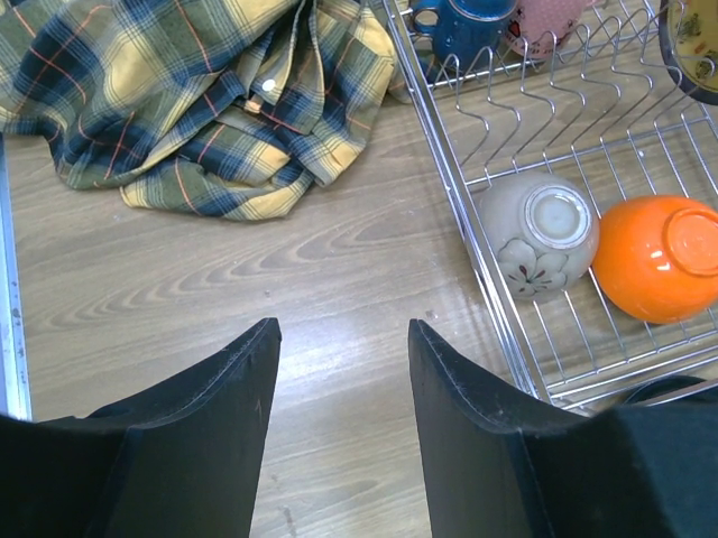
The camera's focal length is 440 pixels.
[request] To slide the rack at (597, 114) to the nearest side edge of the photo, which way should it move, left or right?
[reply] Right
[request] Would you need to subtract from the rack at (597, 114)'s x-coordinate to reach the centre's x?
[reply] Yes
